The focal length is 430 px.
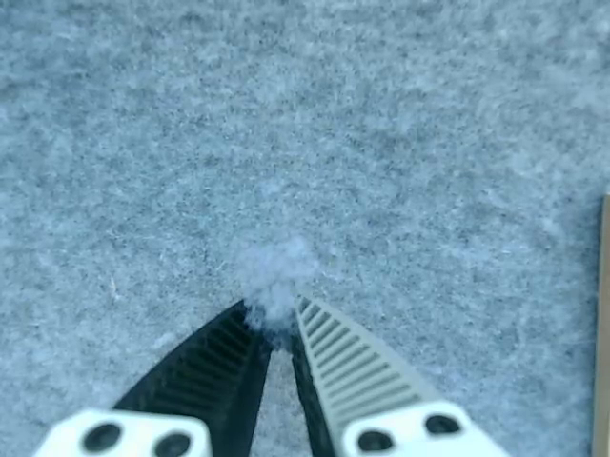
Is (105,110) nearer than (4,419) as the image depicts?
Yes

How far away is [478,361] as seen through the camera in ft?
0.453

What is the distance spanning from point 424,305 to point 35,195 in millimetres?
125

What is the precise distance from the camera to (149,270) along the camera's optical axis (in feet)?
0.448

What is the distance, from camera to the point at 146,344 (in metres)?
0.142

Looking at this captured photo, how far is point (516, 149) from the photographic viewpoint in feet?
0.402

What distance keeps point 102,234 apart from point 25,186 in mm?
27

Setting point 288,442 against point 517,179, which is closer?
point 517,179

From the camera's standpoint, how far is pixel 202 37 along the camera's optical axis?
4.74 inches

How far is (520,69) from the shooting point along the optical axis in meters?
0.118

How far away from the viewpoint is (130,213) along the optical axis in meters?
0.133

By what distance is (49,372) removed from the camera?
5.80 inches

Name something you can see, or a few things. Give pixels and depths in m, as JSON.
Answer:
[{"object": "carpet", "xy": [287, 114], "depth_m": 0.124}]

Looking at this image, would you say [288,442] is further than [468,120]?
Yes

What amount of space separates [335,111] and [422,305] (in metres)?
0.065

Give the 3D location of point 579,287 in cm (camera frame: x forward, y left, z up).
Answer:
(13.1, -8.3, -1.7)

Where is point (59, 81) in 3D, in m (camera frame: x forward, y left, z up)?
(0.125, 0.071, 0.043)

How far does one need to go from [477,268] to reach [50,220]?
0.436 ft
